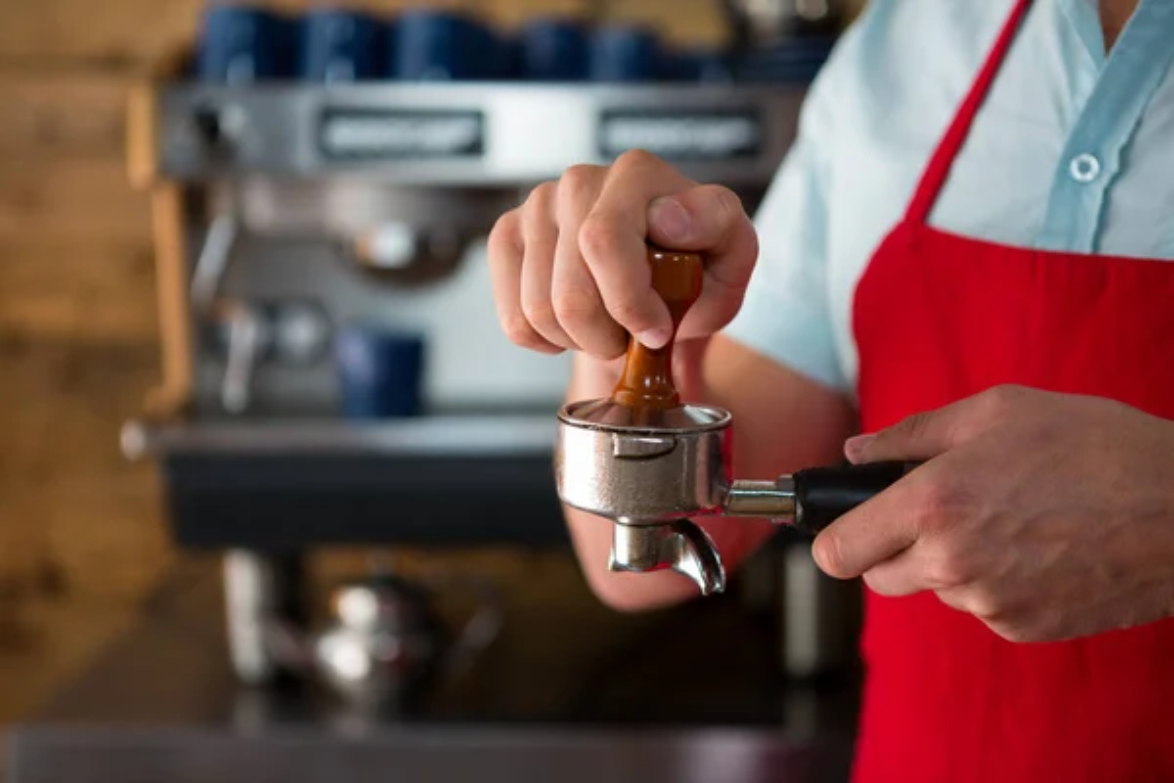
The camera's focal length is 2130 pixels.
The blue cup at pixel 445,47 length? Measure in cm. 9cm.
